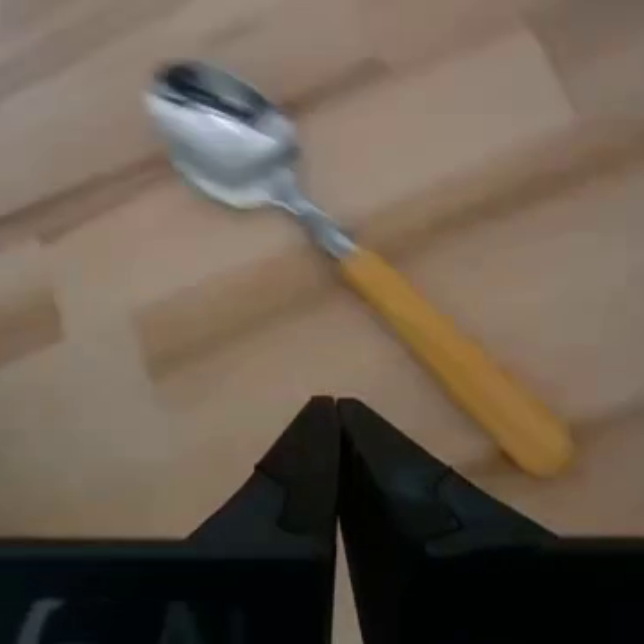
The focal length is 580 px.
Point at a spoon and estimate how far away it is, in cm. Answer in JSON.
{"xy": [335, 251], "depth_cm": 20.6}
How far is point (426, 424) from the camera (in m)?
0.20
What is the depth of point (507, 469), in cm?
18.9
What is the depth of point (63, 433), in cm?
22.7
